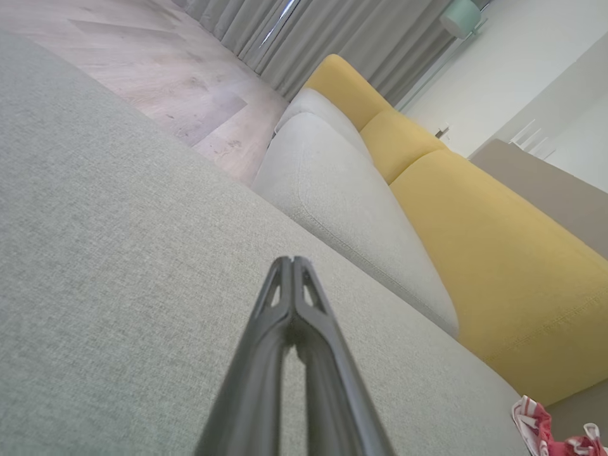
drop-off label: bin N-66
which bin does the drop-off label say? bin N-66
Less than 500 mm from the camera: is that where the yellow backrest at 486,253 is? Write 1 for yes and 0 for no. 0
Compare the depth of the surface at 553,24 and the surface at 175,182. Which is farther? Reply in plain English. Of the pair the surface at 553,24 and the surface at 175,182, the one farther out is the surface at 553,24.
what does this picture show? it shows a gripper held over a couch in a room with a curtain and a wood-look floor.
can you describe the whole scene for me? a light grey sofa with yellow back cushions fills most of the tilted view, with the gripper's fingers reaching in from the bottom. behind it there's a pale wood-look floor, long grey curtains and a white wall. a bit of red and white fabric sits near the bottom right corner.
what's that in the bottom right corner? it's a crumpled piece of red and white fabric.
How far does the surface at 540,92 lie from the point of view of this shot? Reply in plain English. The surface at 540,92 lies at roughly 1646 mm from the camera.
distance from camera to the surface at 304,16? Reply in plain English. Measured from the camera, the surface at 304,16 is 3063 mm away.
